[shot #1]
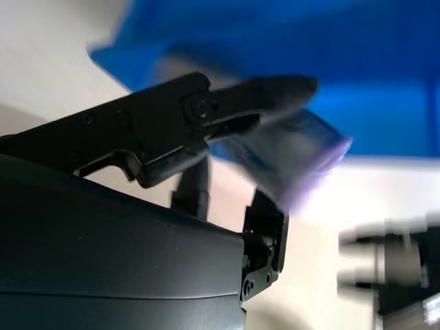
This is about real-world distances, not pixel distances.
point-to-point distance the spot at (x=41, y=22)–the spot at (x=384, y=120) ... 33 centimeters
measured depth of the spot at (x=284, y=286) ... 97 centimeters
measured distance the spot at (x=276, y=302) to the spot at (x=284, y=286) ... 6 centimeters
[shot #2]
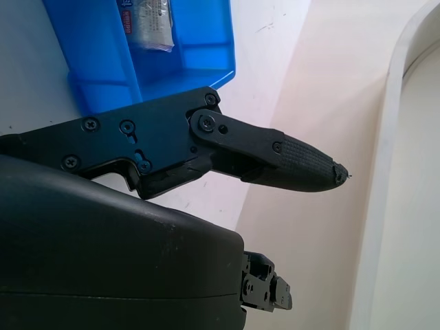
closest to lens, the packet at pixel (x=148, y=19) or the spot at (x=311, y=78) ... The packet at pixel (x=148, y=19)
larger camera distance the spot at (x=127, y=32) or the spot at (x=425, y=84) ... The spot at (x=425, y=84)
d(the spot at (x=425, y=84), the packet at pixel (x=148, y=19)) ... 94 centimeters
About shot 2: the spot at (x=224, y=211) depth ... 52 centimeters
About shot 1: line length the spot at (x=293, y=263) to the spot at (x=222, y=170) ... 66 centimeters
